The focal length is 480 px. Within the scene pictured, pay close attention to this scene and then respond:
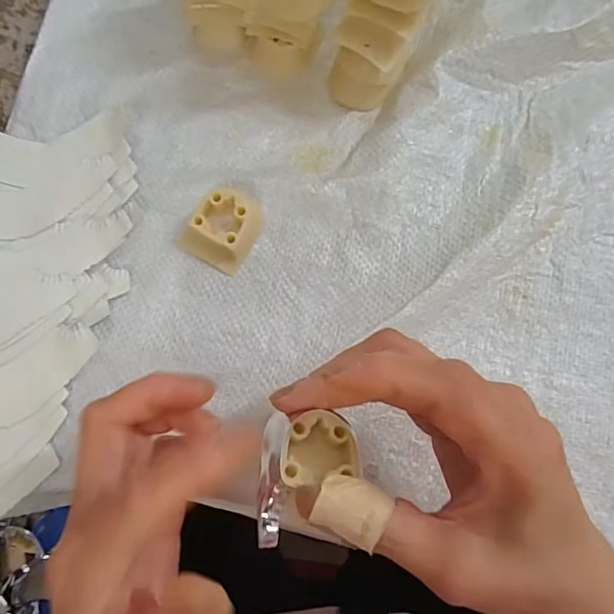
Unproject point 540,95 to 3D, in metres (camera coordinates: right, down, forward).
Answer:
(0.142, -0.129, 0.314)

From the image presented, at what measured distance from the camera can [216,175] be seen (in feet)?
0.94

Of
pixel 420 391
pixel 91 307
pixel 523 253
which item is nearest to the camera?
pixel 420 391

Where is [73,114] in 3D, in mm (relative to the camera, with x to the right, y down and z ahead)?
(-145, -119, 290)

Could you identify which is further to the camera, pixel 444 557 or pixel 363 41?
pixel 363 41

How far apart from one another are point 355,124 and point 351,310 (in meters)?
0.12

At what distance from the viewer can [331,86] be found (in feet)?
0.99

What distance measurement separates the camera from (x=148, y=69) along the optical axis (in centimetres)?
30.1

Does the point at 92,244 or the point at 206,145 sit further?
the point at 206,145

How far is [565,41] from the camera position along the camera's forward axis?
0.31 m

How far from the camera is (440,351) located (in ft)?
0.90

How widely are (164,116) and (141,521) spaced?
0.24 meters

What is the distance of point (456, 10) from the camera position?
0.32 metres

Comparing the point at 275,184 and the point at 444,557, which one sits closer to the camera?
the point at 444,557

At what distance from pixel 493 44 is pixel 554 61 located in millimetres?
43

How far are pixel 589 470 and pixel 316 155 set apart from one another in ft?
0.76

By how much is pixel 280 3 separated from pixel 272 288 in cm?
14.6

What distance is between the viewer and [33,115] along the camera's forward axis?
286 millimetres

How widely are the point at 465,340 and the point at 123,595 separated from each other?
20.9 centimetres

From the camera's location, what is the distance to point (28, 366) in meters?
0.24

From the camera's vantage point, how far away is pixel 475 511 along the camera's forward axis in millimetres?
158

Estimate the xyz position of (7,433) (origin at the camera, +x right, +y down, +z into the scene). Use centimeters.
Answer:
(-16.0, 6.7, 24.0)

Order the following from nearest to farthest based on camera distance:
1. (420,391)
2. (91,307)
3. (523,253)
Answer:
1. (420,391)
2. (91,307)
3. (523,253)
